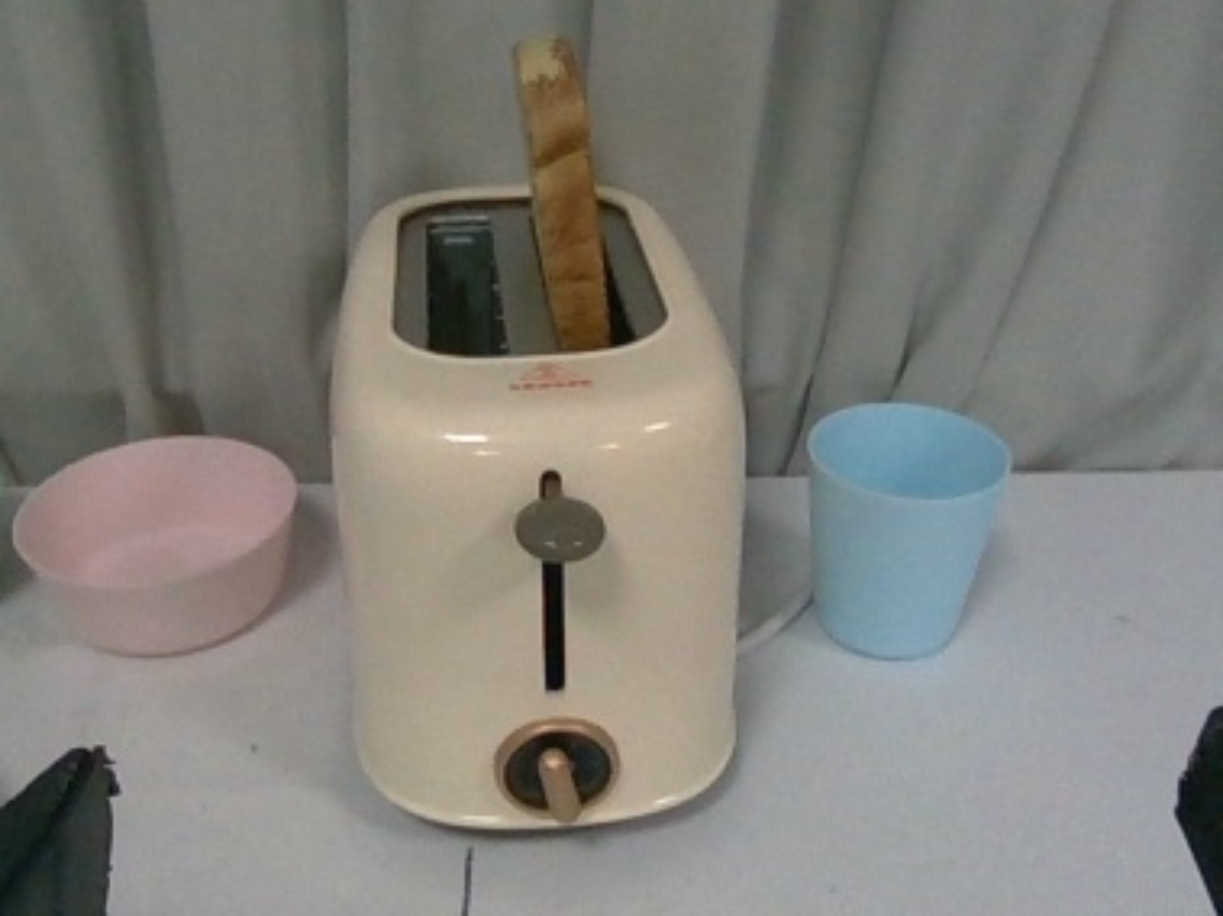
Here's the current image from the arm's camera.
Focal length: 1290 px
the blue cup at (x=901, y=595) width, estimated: 6 cm
